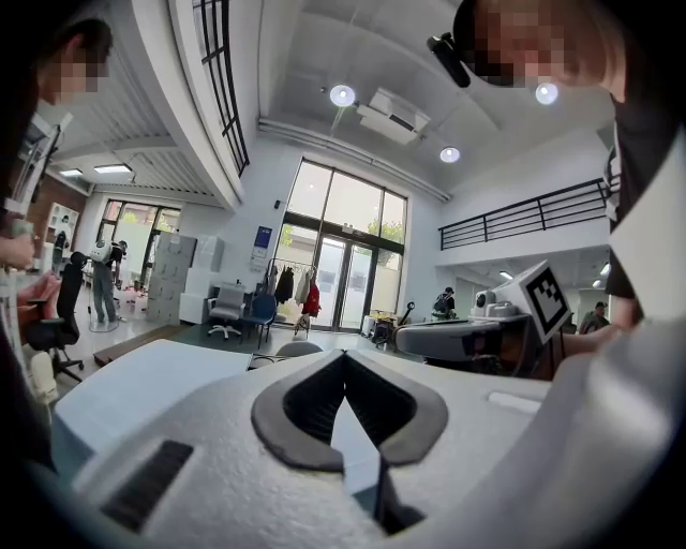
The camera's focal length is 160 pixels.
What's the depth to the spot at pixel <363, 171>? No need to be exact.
Approx. 4.2 m.
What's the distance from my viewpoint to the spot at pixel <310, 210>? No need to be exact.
Approx. 3.9 m.
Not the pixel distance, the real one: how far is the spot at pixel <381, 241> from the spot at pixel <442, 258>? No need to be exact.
Approx. 2.1 m.
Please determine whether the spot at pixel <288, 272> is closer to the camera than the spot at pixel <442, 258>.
Yes.
